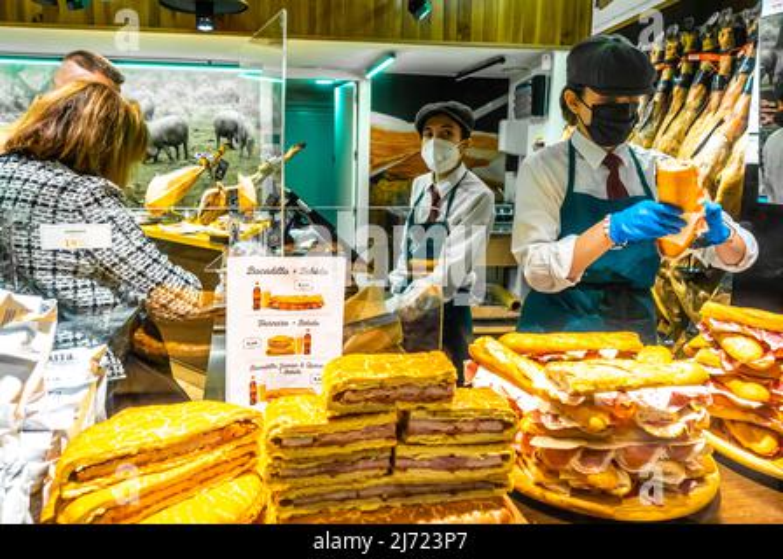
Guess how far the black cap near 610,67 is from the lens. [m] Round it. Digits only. 2.6
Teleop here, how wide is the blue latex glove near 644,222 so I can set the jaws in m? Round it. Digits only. 0.1
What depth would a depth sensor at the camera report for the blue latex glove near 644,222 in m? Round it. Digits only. 2.4
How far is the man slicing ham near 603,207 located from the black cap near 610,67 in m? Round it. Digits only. 0.4
